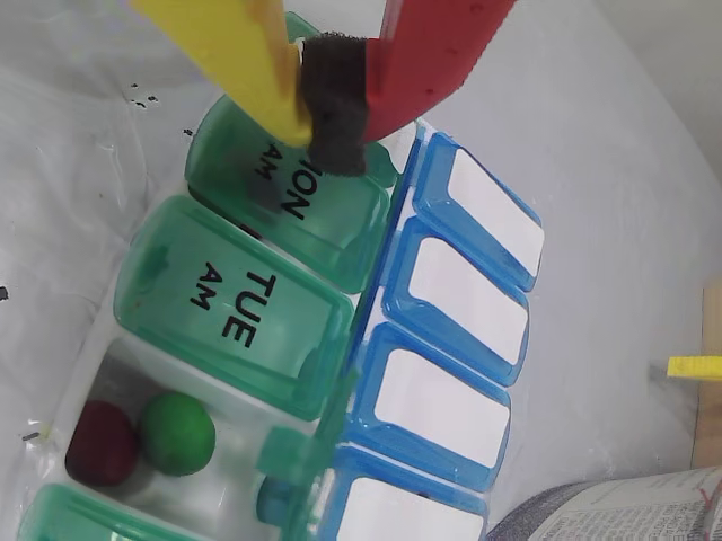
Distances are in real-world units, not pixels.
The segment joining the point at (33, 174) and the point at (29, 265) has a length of 0.039 m.
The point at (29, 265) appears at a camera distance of 0.114 m.
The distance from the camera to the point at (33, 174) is 0.115 m.
